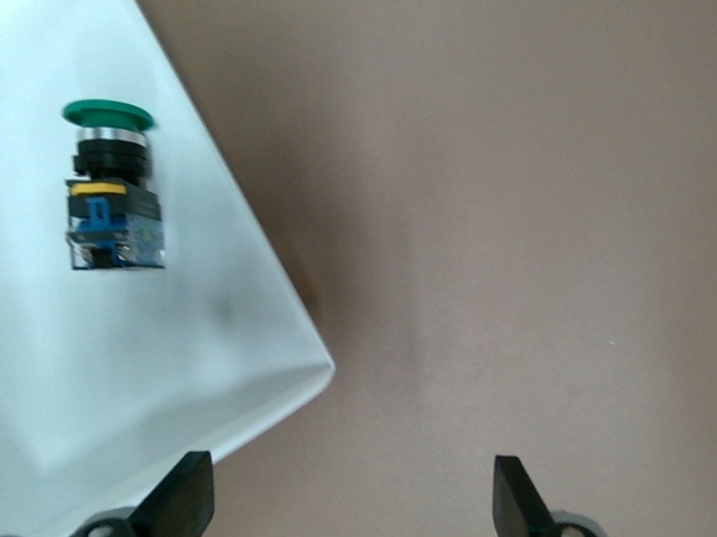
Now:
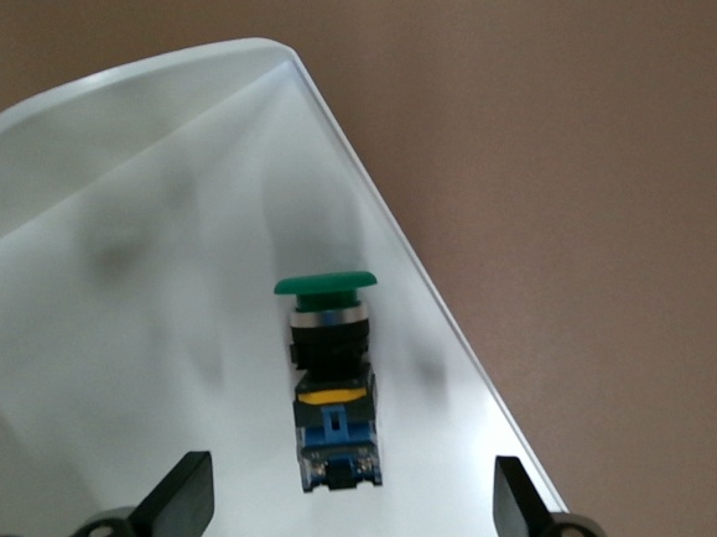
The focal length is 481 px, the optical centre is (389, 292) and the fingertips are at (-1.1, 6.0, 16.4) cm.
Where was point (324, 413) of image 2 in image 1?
[90, 204]
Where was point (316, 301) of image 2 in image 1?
[96, 118]
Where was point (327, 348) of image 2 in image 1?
[100, 156]
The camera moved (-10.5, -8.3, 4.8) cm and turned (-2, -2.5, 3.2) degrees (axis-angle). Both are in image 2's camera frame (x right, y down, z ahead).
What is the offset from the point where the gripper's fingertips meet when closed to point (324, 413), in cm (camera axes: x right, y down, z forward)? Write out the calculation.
In image 1: (90, 204)
Lens distortion: small
With the camera's turn undone = (90, 204) rotated by (2, 2.5, -3.2) degrees = (112, 205)
Parallax in x = 112 - 324 = -212 px
Pixels from centre = 112 - 389 = -277 px
Depth = (focal length * move right - pixels from centre * move ahead) / parallax = (481 * (-10.5) - (-277) * 4.8) / (-212) = (-5050.5 - (-1329.6)) / (-212) = -3720.9 / (-212) = 17.6 cm
Right of the camera = (x - centre x) * depth / focal length = (324 - 389) * 17.6 / 481 = -2.4 cm
Down from the camera = (y - centre y) * depth / focal length = (413 - 292) * 17.6 / 481 = 4.4 cm
From the fingertips = (right, down, depth) - fingertips = (-2.4, 4.4, 17.6) - (-1.1, 6.0, 16.4) = (-1.3, -1.6, 1.2) cm
Is that point where the fingertips would close? maybe
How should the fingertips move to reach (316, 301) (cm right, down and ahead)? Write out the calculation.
In image 1: (96, 118)
Lens distortion: small
With the camera's turn undone = (96, 118) rotated by (2, 2.5, -3.2) degrees = (111, 119)
Parallax in x = 111 - 316 = -205 px
Pixels from centre = 111 - 389 = -278 px
Depth = (focal length * move right - pixels from centre * move ahead) / parallax = (481 * (-10.5) - (-278) * 4.8) / (-205) = (-5050.5 - (-1334.4)) / (-205) = -3716.1 / (-205) = 18.1 cm
Right of the camera = (x - centre x) * depth / focal length = (316 - 389) * 18.1 / 481 = -2.7 cm
Down from the camera = (y - centre y) * depth / focal length = (301 - 292) * 18.1 / 481 = 0.3 cm
From the fingertips = (right, down, depth) - fingertips = (-2.7, 0.3, 18.1) - (-1.1, 6.0, 16.4) = (-1.6, -5.7, 1.7) cm
Is that point where the fingertips would close? no
